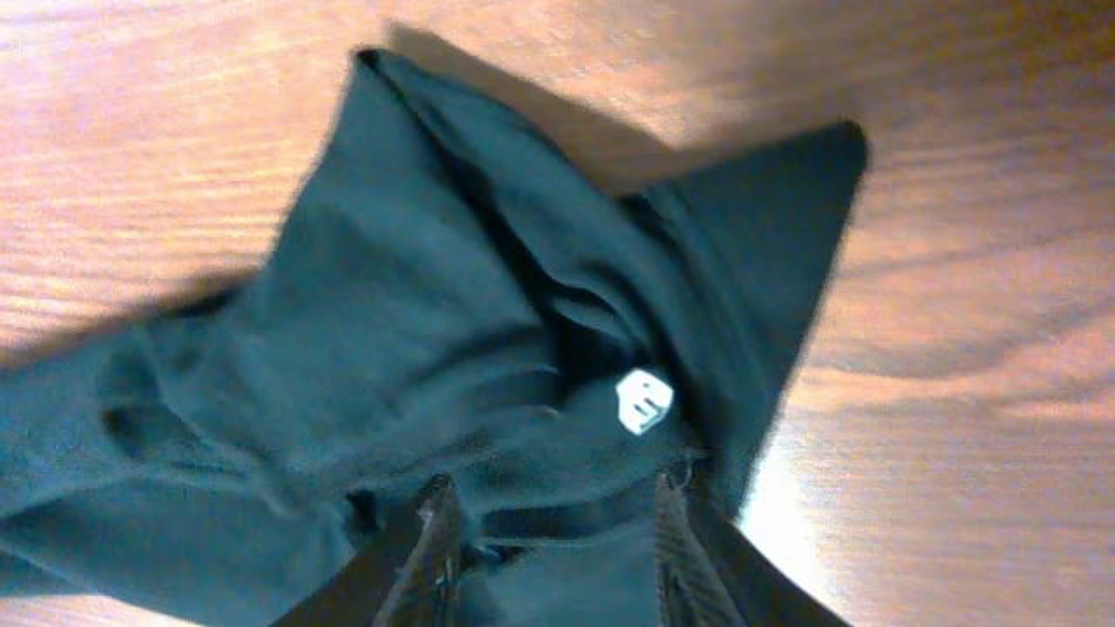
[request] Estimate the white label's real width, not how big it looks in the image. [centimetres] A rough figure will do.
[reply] 2
